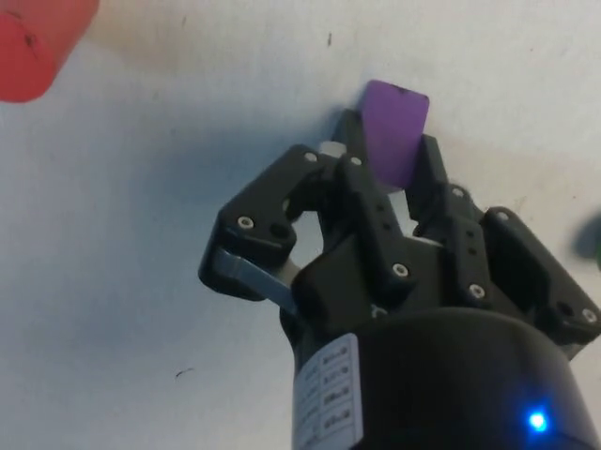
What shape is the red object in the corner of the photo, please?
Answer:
The part of it in view looks roughly cylindrical, with a rounded end.
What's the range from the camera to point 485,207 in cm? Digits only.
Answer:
29.2
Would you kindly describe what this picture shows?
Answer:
A black robotic gripper with a glowing blue light is holding a small purple block over a pale surface, with part of a red object visible in the upper left corner.
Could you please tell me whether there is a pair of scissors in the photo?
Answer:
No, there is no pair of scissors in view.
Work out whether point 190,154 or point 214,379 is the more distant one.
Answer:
point 214,379
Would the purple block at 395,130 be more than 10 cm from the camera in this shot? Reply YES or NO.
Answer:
YES
